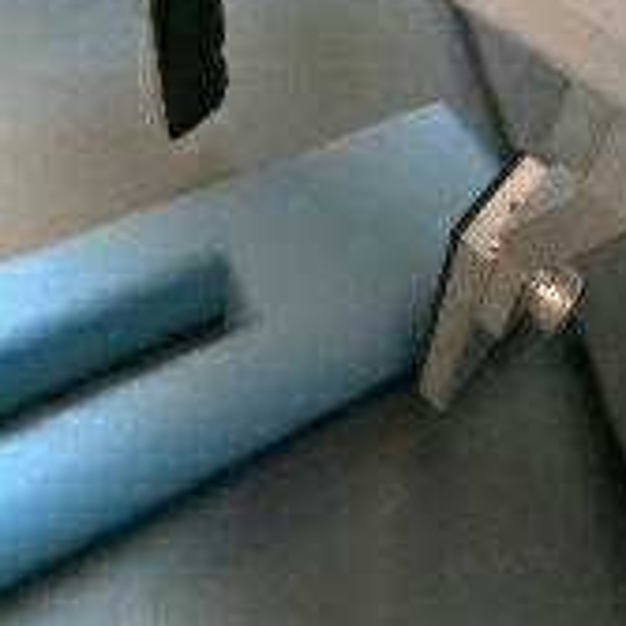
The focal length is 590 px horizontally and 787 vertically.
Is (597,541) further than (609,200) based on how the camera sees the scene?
Yes

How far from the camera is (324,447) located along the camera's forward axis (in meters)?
0.134

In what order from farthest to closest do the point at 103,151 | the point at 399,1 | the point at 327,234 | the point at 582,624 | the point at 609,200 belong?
the point at 399,1 → the point at 103,151 → the point at 327,234 → the point at 582,624 → the point at 609,200

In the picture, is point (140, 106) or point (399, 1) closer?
point (140, 106)

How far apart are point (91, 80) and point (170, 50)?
0.198ft

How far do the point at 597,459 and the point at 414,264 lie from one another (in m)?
0.055

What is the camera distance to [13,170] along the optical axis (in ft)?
0.561

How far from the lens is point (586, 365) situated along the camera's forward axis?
0.504ft

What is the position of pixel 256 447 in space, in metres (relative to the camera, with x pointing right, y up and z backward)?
(-0.012, -0.022, -0.124)

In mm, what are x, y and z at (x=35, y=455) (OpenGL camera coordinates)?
(-52, -20, -106)

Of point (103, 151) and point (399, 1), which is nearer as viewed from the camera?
point (103, 151)

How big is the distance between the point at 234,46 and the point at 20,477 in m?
0.148

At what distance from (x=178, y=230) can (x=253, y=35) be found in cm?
10.4

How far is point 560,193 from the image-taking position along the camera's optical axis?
100 millimetres

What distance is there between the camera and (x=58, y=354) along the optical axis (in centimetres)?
12.5

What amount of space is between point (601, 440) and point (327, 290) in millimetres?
71

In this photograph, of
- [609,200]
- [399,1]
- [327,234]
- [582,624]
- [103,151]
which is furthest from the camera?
[399,1]

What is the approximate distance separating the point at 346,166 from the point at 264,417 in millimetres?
58

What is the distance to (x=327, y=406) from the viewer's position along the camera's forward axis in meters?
0.130

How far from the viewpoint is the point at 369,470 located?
13.2cm

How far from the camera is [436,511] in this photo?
0.129 meters

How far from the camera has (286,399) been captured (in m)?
0.123

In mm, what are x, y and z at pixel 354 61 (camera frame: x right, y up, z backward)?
(15, 68, -215)
